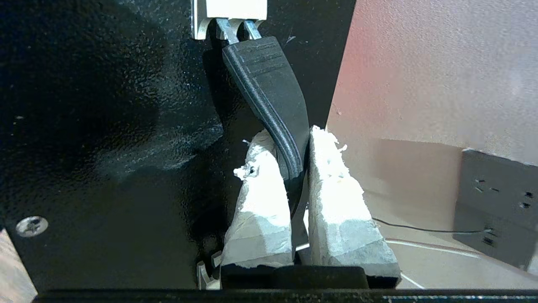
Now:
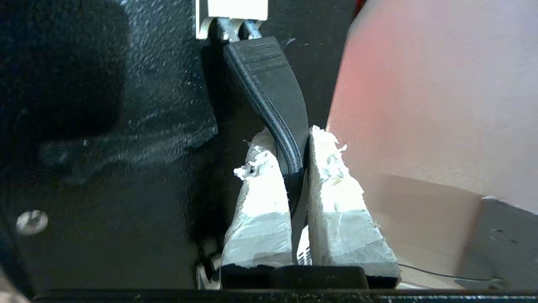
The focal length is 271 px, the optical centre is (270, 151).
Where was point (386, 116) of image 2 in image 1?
[368, 82]
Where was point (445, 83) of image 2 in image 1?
[413, 42]
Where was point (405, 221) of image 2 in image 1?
[401, 183]
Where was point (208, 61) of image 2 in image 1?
on the gripper
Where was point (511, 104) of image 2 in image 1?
[471, 55]
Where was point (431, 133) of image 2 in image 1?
[409, 93]
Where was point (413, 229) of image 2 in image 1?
[409, 189]
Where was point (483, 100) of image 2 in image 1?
[447, 54]
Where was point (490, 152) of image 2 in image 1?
[461, 104]
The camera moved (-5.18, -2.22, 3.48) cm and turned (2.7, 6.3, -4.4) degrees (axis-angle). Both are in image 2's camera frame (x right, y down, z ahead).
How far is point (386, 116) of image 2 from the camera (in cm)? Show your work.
Match in image 1: (368, 82)
Lens distortion: small
Without the rotation = (368, 82) rotated by (-2.7, -6.3, 4.4) degrees = (339, 104)
Disparity in x = 339 - 386 = -47 px
Pixels from centre = 339 - 270 = 69 px
Depth = (focal length · move right - pixels from centre · move ahead) / disparity = (271 · (-5.18) - 69 · 3.48) / (-47) = (-1403.78 - 240.12) / (-47) = -1643.9 / (-47) = 35.0 cm
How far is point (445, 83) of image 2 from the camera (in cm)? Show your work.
Match in image 1: (413, 42)
Lens distortion: small
Without the rotation = (413, 42) rotated by (-2.7, -6.3, 4.4) degrees = (382, 71)
Disparity in x = 382 - 445 = -63 px
Pixels from centre = 382 - 270 = 112 px
Depth = (focal length · move right - pixels from centre · move ahead) / disparity = (271 · (-5.18) - 112 · 3.48) / (-63) = (-1403.78 - 389.76) / (-63) = -1793.54 / (-63) = 28.5 cm
